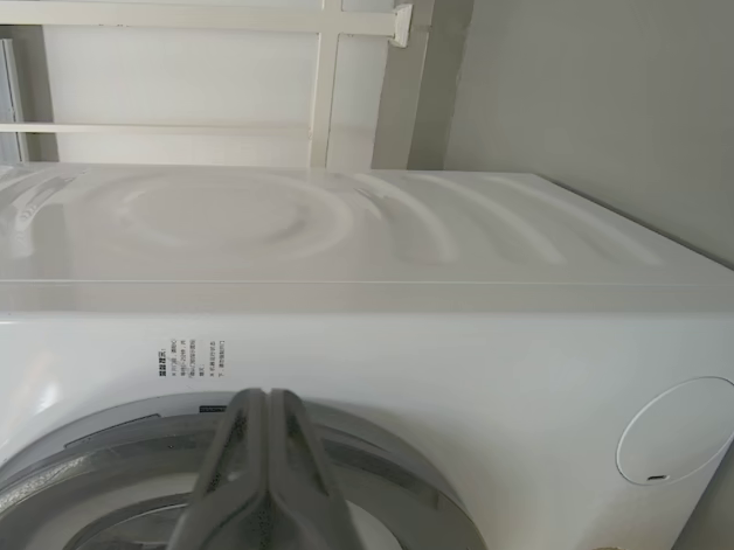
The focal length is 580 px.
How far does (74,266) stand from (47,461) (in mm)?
142

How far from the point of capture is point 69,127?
40.44 inches

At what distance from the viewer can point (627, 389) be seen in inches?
17.78

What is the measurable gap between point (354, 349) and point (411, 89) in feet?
2.572

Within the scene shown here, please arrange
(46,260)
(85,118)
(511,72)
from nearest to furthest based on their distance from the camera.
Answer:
(46,260) < (511,72) < (85,118)

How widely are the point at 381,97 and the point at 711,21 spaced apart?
684mm

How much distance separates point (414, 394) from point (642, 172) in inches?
15.17

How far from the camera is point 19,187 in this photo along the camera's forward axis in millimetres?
547

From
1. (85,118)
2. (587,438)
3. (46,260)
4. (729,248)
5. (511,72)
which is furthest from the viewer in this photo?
(85,118)

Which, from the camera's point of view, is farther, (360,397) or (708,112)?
(708,112)

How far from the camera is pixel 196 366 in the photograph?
1.211 feet

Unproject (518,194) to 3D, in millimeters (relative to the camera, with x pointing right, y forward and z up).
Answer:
(163, 678, 87)

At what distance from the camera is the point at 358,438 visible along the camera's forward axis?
1.239ft

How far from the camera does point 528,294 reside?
431mm

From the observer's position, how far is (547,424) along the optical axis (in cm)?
45.1

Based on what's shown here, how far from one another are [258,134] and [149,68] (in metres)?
0.244

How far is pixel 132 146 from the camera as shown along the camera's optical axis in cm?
108.6

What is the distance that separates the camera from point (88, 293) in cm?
36.2

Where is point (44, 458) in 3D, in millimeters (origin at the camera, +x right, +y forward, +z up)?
(-216, 346, -125)

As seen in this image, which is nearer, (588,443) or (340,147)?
(588,443)

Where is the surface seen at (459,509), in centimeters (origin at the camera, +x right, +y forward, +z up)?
(6.5, 41.2, -16.7)

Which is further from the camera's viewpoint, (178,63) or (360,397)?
(178,63)

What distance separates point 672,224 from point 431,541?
1.266ft
